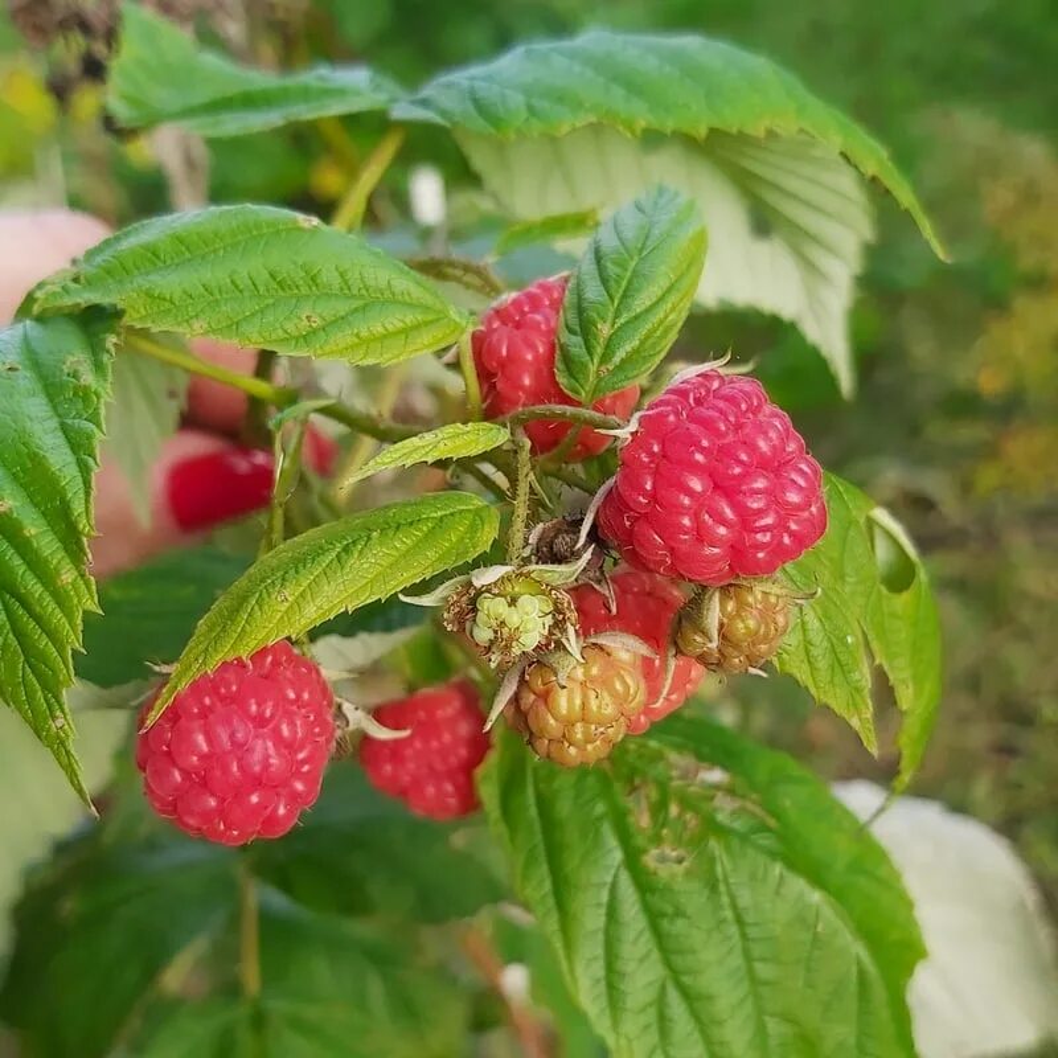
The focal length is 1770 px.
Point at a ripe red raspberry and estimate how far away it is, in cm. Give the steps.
Location: (714, 484)
Opposite edges: (601, 519), (810, 455)
Size in the image = √((810 - 601)² + (519 - 455)²) = 219 px
True size ≈ 1.8 cm
Distance from the camera = focal length · true size / size in the image = 1770 · 1.8 / 219 = 14.5 cm
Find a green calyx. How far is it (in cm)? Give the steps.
Location: (511, 618)
Opposite edges: (445, 620), (575, 615)
Size in the image = √((575 - 445)² + (620 - 615)²) = 130 px
True size ≈ 1.0 cm
Distance from the camera = focal length · true size / size in the image = 1770 · 1.0 / 130 = 13.6 cm
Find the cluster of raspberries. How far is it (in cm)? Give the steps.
Location: (565, 706)
Opposite edges: (184, 828), (803, 442)
Size in the image = √((803 - 184)² + (828 - 442)²) = 729 px
True size ≈ 6.2 cm
Distance from the camera = focal length · true size / size in the image = 1770 · 6.2 / 729 = 15.1 cm
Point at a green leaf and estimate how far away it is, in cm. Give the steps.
Location: (700, 155)
Opposite edges: (442, 76), (942, 254)
Size in the image = √((942 - 442)² + (254 - 76)²) = 531 px
True size ≈ 6.6 cm
Distance from the camera = focal length · true size / size in the image = 1770 · 6.6 / 531 = 22.0 cm
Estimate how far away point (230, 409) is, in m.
0.271
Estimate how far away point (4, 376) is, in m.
0.154
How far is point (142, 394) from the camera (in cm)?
22.5
